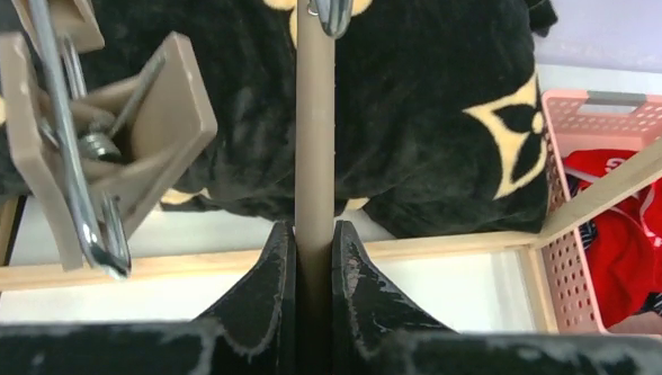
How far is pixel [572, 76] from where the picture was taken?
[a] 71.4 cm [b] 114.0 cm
a
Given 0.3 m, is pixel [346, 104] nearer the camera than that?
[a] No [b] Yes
a
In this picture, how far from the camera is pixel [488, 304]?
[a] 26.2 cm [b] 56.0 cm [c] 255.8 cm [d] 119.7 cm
b
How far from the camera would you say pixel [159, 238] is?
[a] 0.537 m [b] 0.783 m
a
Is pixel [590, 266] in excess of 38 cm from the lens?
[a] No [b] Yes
b
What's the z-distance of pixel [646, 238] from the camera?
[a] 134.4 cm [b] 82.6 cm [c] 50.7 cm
c
